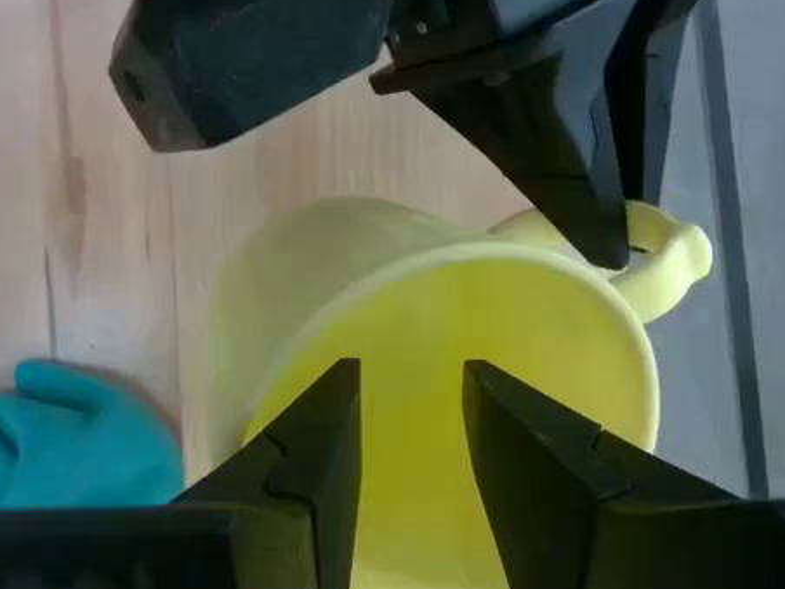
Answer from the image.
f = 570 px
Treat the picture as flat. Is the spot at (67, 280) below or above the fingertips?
In the picture, the spot at (67, 280) is above the fingertips.
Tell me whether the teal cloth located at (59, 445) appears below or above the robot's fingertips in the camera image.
The teal cloth located at (59, 445) appears below the robot's fingertips in the camera image.
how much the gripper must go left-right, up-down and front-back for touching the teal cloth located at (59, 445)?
It needs 16.3 cm to the left, 11.3 cm down and 13.3 cm forward.
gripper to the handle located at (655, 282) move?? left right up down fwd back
4.9 cm to the right, 1.5 cm up and 1.6 cm forward.
